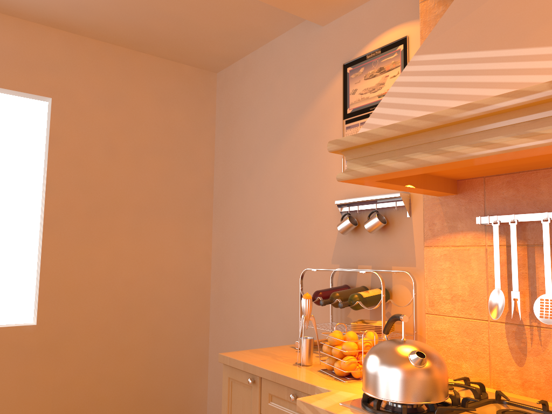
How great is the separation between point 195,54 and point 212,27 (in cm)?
43

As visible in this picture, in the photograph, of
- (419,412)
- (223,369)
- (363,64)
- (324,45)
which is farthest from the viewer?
(324,45)

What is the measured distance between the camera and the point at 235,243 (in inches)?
128

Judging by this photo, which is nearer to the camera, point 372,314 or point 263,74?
point 372,314

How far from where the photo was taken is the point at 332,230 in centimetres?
250

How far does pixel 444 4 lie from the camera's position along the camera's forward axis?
6.14 ft

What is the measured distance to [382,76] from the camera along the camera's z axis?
2297 mm

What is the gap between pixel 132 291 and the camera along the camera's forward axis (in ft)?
10.3

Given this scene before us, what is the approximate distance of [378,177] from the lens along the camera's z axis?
1.42 meters

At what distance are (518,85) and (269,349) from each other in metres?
1.59

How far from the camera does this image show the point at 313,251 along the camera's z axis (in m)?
2.60

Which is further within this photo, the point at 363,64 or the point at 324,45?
the point at 324,45

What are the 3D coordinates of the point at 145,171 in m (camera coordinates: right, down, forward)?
(-0.88, -0.24, 3.25)

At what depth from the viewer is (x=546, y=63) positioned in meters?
1.09

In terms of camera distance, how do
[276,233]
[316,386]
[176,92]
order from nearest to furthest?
[316,386] < [276,233] < [176,92]

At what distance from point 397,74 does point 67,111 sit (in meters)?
2.01

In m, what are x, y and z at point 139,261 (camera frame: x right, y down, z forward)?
(-0.90, 0.36, 3.17)

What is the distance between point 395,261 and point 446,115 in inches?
42.6

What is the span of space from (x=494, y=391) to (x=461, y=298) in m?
0.32

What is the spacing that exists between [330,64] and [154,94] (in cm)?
135

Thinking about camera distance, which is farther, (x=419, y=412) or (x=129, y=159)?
(x=129, y=159)

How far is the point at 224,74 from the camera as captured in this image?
3552 mm

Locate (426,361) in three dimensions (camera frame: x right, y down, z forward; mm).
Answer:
(408, 419, 1296)
